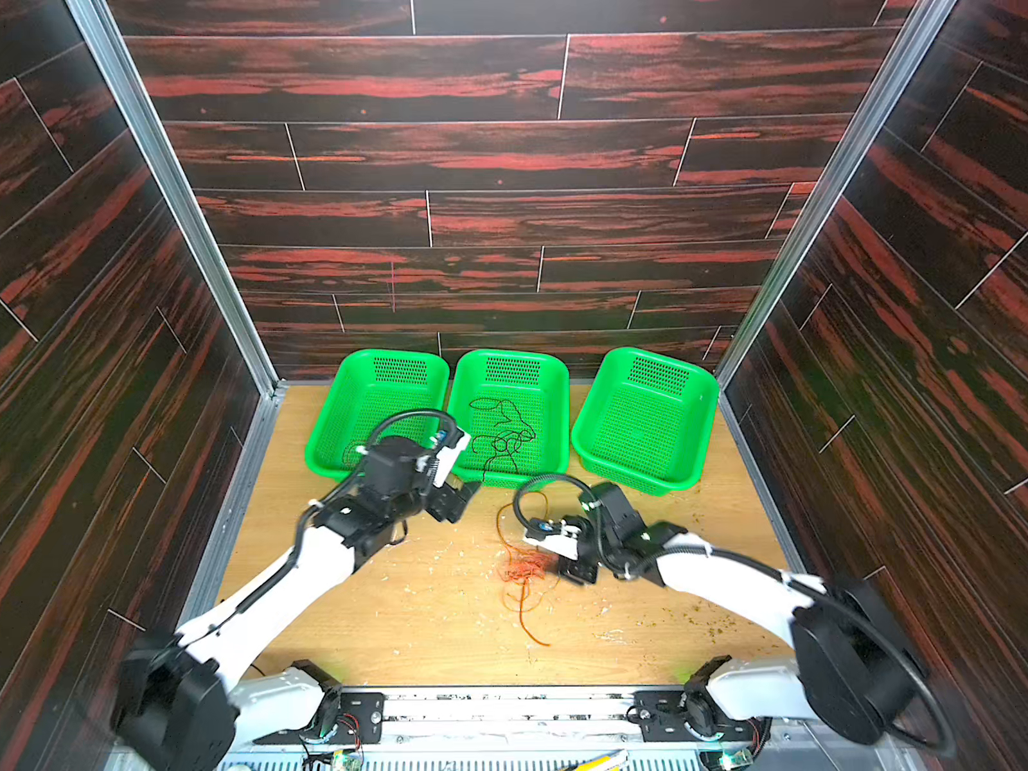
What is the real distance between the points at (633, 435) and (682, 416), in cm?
14.7
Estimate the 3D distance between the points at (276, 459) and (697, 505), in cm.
94.3
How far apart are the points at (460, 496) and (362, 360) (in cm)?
57.6
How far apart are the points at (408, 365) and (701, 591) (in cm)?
82.0
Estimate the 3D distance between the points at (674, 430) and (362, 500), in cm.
80.7
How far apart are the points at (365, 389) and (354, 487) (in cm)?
61.5
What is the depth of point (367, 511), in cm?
60.0
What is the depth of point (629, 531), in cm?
68.6
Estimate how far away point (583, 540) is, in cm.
76.9
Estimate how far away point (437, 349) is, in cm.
116.3
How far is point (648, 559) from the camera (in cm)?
61.7
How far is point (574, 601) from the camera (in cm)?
87.7
